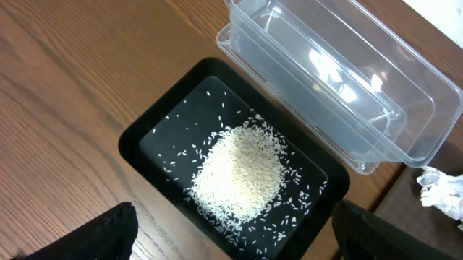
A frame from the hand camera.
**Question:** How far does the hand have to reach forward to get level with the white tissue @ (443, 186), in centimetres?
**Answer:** 20.4 cm

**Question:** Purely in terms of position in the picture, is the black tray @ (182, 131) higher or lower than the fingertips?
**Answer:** higher

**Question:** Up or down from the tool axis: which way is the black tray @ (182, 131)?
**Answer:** down

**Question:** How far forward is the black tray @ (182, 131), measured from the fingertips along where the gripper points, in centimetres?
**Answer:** 23.6 cm

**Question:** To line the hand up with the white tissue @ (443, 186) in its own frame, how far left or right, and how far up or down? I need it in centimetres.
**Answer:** right by 31.2 cm / down by 15.5 cm

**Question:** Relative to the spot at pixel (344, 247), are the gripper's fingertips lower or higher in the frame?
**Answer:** higher

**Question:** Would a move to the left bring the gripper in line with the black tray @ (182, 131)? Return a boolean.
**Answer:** true

